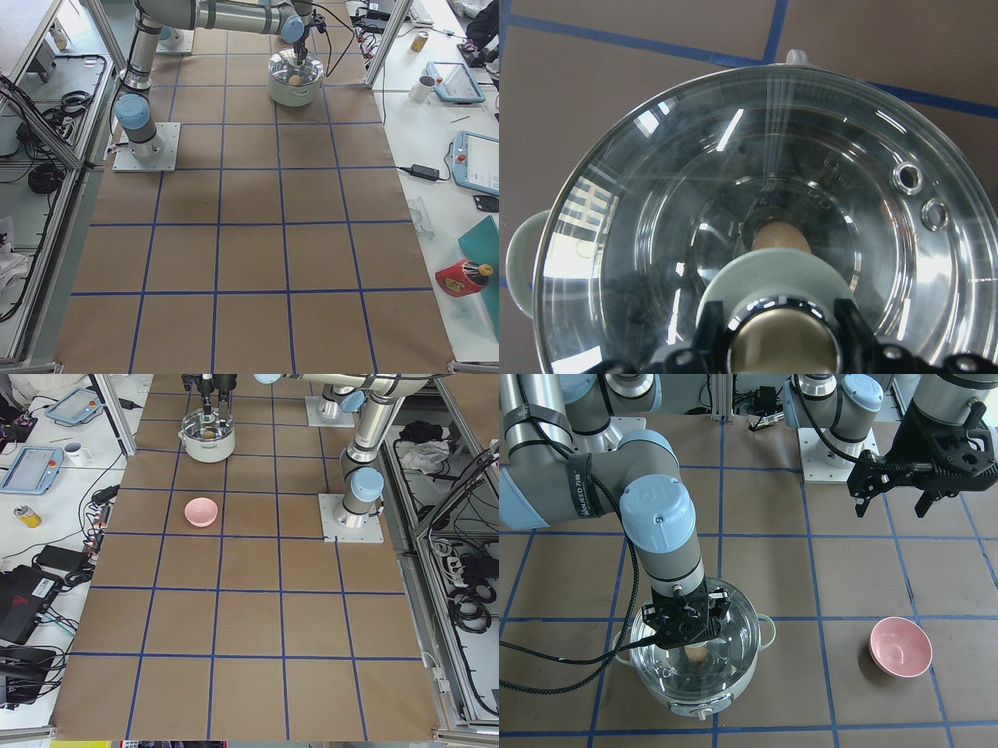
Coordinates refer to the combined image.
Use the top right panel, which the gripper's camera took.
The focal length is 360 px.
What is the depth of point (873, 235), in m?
0.264
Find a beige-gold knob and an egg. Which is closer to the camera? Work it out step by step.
Beige-gold knob: pixel (783, 346), depth: about 12.8 cm
Egg: pixel (781, 236), depth: about 26.0 cm
Compare the depths: 12.8 < 26.0
Answer: beige-gold knob
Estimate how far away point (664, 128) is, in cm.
19.6
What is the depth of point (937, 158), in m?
0.196
